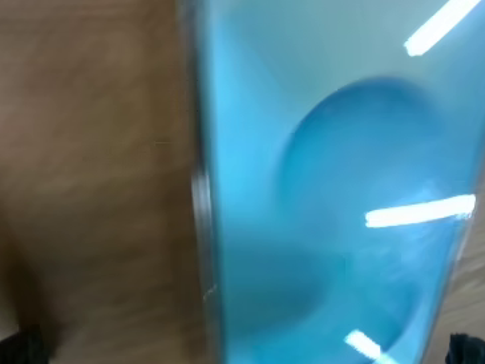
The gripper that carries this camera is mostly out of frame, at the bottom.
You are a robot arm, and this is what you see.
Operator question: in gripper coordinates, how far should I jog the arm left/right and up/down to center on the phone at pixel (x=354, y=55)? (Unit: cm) right: 1.9 cm and up: 6.2 cm
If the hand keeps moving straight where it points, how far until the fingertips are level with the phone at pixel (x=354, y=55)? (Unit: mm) 12 mm
